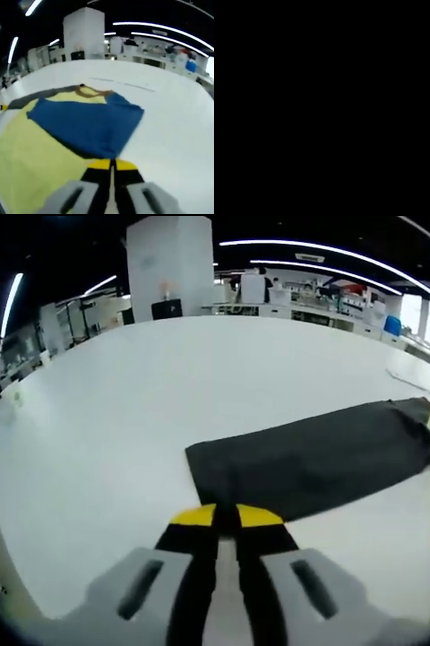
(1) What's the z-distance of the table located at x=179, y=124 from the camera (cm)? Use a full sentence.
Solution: The depth of the table located at x=179, y=124 is 17.3 cm.
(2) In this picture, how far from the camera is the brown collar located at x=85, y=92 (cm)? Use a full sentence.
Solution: The camera depth at the brown collar located at x=85, y=92 is 29.3 cm.
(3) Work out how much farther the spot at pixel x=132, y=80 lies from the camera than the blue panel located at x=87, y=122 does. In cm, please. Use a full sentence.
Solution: The distance from the camera to the spot at pixel x=132, y=80 exceeds that to the blue panel located at x=87, y=122 by 20.6 cm.
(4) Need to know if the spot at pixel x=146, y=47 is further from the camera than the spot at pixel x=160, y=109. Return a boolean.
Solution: True
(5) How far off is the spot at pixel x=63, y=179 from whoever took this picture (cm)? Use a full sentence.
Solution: Measured from the camera, the spot at pixel x=63, y=179 is 8.8 cm away.
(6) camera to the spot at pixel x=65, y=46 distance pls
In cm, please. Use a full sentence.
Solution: The camera sees the spot at pixel x=65, y=46 at a depth of 234.8 cm.
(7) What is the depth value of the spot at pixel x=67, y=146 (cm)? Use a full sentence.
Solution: The depth of the spot at pixel x=67, y=146 is 13.7 cm.
